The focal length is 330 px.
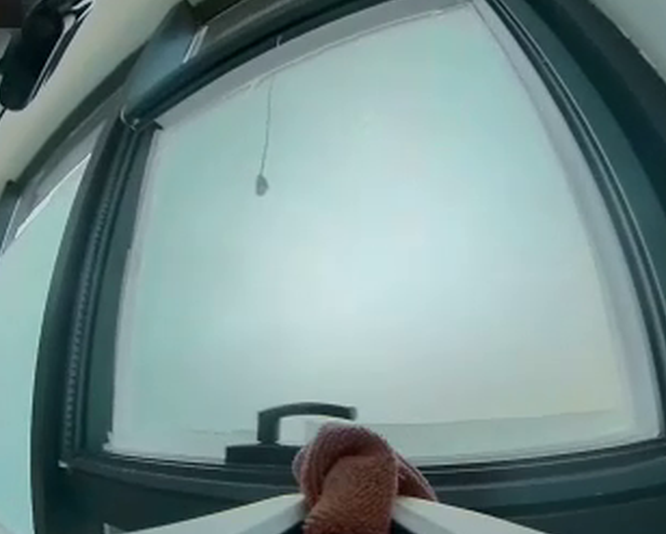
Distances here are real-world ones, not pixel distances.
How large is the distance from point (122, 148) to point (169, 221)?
265 mm

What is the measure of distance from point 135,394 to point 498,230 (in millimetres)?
607

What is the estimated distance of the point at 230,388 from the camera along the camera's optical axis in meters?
0.41

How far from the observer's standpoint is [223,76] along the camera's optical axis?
25.96 inches

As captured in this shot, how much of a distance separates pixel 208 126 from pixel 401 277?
0.57m

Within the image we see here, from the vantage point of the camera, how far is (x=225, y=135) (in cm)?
64.5

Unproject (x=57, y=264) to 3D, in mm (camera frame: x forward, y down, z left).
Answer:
(558, -28, 553)

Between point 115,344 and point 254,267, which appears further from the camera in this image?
point 115,344

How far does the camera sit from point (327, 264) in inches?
16.54

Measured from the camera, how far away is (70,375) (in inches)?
18.12

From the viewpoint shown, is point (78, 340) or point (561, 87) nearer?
point (561, 87)

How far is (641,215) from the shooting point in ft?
0.72

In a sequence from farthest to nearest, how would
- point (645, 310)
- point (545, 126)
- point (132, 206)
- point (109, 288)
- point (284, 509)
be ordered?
1. point (132, 206)
2. point (109, 288)
3. point (545, 126)
4. point (645, 310)
5. point (284, 509)

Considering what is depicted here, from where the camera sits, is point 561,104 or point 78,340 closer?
point 561,104

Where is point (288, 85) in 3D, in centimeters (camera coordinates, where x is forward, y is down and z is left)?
(62.5, -36.0, 8.8)

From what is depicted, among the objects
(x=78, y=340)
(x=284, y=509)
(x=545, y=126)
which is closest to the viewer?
(x=284, y=509)

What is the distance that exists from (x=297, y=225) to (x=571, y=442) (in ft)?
1.39

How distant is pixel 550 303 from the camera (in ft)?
0.97

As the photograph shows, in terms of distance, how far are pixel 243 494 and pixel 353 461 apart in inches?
10.37

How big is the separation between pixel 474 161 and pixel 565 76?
0.485 ft

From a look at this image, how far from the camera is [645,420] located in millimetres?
200

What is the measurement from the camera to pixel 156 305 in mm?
540

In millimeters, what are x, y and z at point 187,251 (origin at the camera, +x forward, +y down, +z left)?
(554, -32, 254)
